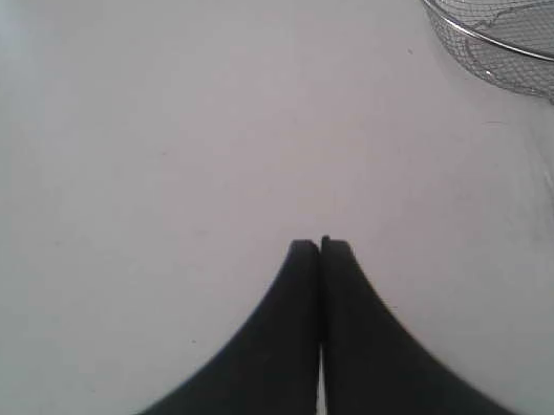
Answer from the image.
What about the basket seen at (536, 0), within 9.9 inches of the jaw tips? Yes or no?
No
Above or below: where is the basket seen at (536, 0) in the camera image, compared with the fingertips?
Above
